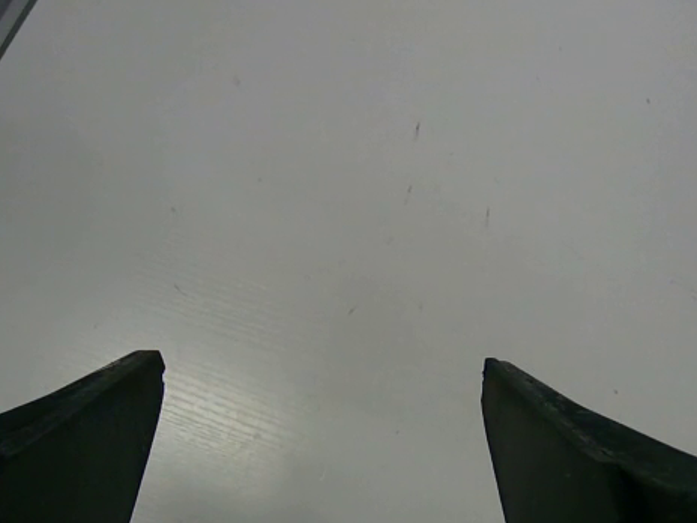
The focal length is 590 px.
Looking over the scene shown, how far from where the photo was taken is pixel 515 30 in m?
0.526

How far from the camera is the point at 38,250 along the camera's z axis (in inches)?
14.79

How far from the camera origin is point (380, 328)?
15.98 inches

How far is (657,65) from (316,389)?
1.421ft

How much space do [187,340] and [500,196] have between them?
25.9cm

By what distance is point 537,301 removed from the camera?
43.9 centimetres

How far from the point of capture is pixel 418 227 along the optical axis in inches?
17.28

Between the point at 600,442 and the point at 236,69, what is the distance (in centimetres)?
42.1

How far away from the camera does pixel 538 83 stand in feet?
1.676

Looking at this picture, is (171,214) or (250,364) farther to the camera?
(171,214)

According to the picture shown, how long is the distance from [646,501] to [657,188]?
49.6 cm

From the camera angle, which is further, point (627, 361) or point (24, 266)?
point (627, 361)

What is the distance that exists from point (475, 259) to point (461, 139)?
10.1 centimetres

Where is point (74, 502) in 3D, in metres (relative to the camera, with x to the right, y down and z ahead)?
(-0.048, 0.042, 0.100)

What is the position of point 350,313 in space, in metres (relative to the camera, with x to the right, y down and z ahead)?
(0.001, 0.036, 0.405)

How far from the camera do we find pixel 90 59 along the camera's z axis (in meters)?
0.430

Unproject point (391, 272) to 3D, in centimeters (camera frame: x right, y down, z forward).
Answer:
(3.0, 0.9, 42.2)

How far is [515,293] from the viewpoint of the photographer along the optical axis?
17.22 inches

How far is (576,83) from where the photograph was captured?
0.520 metres

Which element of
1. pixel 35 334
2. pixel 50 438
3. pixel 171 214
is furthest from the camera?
pixel 171 214

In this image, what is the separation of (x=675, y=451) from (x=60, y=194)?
1.298ft

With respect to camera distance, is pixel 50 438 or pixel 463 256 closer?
pixel 50 438

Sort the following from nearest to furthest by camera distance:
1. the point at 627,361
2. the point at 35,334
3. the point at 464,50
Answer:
the point at 35,334 → the point at 627,361 → the point at 464,50
